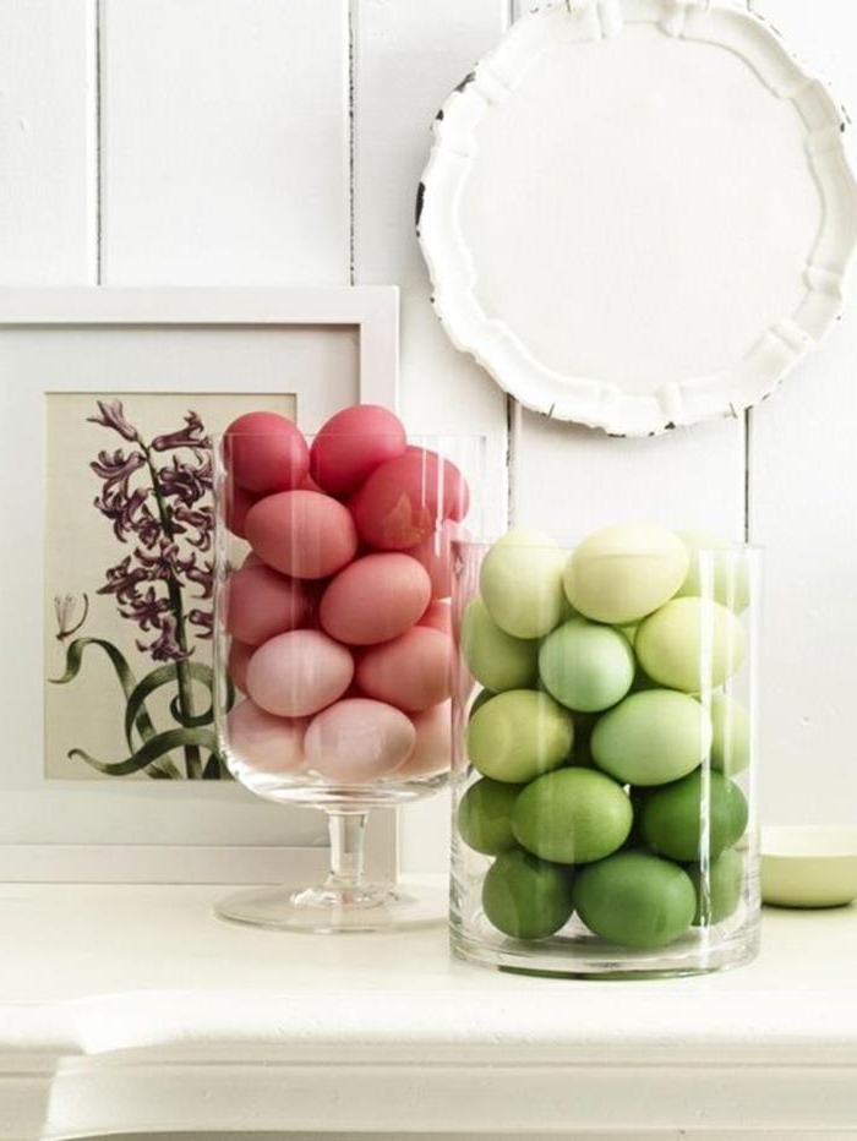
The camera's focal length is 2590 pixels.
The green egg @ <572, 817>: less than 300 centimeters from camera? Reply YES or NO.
YES
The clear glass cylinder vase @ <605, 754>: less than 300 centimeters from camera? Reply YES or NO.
YES
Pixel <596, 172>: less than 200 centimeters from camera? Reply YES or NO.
YES
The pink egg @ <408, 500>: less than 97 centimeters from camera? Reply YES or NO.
NO
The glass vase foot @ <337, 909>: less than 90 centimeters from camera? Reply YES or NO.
NO
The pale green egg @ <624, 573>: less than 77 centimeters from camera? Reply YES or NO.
NO
